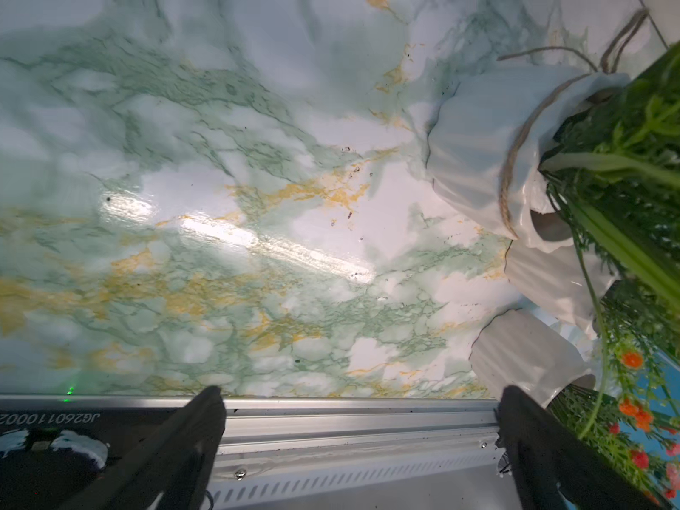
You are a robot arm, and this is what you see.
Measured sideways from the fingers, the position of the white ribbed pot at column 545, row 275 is 16.3 cm to the right.
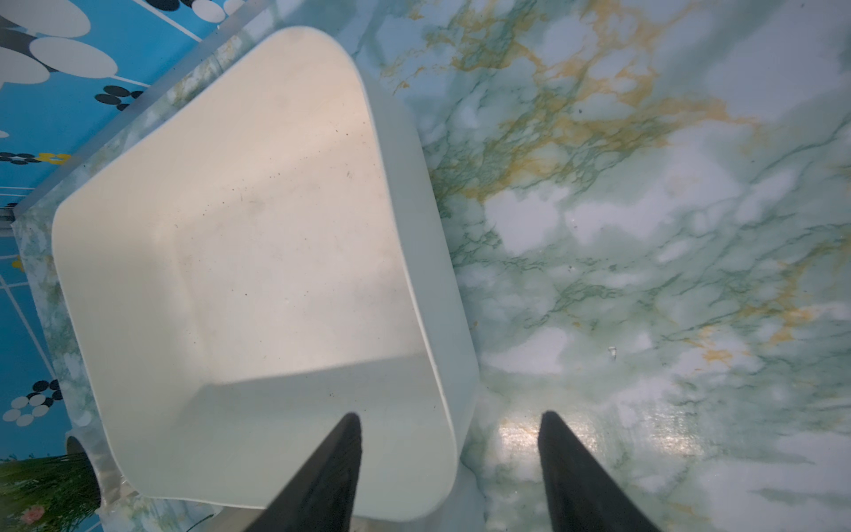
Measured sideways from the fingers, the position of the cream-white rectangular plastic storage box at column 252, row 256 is 17.9 cm to the left.
